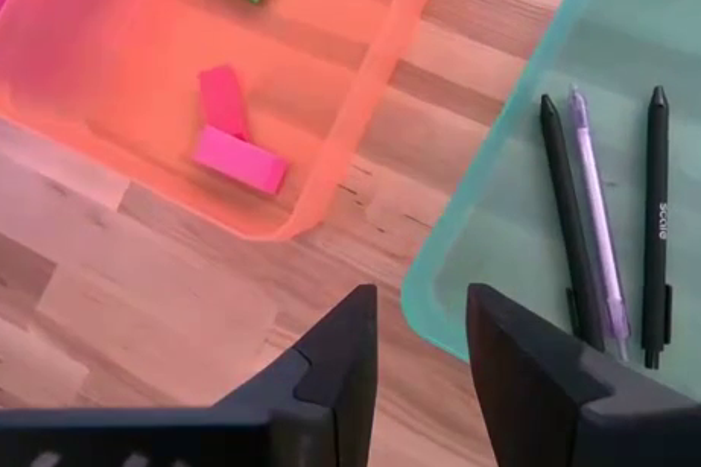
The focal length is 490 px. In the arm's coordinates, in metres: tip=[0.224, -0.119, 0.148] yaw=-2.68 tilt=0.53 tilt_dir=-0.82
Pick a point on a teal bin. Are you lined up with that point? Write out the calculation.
Teal bin: pixel (669, 8)
Going straight down, the gripper lands at: (449, 298)
Error right in the picture ≈ 0.124 m
Error up in the picture ≈ 0.160 m
Picture right, in the arm's axes = (cos(yaw), sin(yaw)) = (cos(-2.68), sin(-2.68)) = (-0.895, -0.445)
Picture up, in the arm's axes = (-sin(yaw), cos(yaw)) = (0.445, -0.895)
Move = error right × picture right + error up × picture up = 0.124 × (-0.895, -0.445) + 0.160 × (0.445, -0.895) = (-0.040, -0.198) m
New position = tip + move = (0.224, -0.119) + (-0.040, -0.198) = (0.184, -0.317) m
Length of the move = √((-0.040)² + (-0.198)²) = 0.202 m
Lined up (within 0.02 m)? 0.202 ≥ 0.02, so no
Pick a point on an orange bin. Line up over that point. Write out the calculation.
Orange bin: pixel (116, 22)
Going straight down, the gripper lands at: (449, 298)
Error right in the picture ≈ -0.208 m
Error up in the picture ≈ 0.173 m
Picture right, in the arm's axes = (cos(yaw), sin(yaw)) = (cos(-2.68), sin(-2.68)) = (-0.895, -0.445)
Picture up, in the arm's axes = (-sin(yaw), cos(yaw)) = (0.445, -0.895)
Move = error right × picture right + error up × picture up = -0.208 × (-0.895, -0.445) + 0.173 × (0.445, -0.895) = (0.263, -0.062) m
New position = tip + move = (0.224, -0.119) + (0.263, -0.062) = (0.487, -0.181) m
Length of the move = √(0.263² + (-0.062)²) = 0.270 m
Lined up to begin with (within 0.02 m)? 0.270 ≥ 0.02, so no
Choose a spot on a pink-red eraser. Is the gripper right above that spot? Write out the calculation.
Pink-red eraser: pixel (230, 155)
Going straight down, the gripper lands at: (449, 298)
Error right in the picture ≈ -0.121 m
Error up in the picture ≈ 0.078 m
Picture right, in the arm's axes = (cos(yaw), sin(yaw)) = (cos(-2.68), sin(-2.68)) = (-0.895, -0.445)
Picture up, in the arm's axes = (-sin(yaw), cos(yaw)) = (0.445, -0.895)
Move = error right × picture right + error up × picture up = -0.121 × (-0.895, -0.445) + 0.078 × (0.445, -0.895) = (0.143, -0.016) m
New position = tip + move = (0.224, -0.119) + (0.143, -0.016) = (0.367, -0.135) m
Length of the move = √(0.143² + (-0.016)²) = 0.144 m
Lined up (within 0.02 m)? 0.144 ≥ 0.02, so no
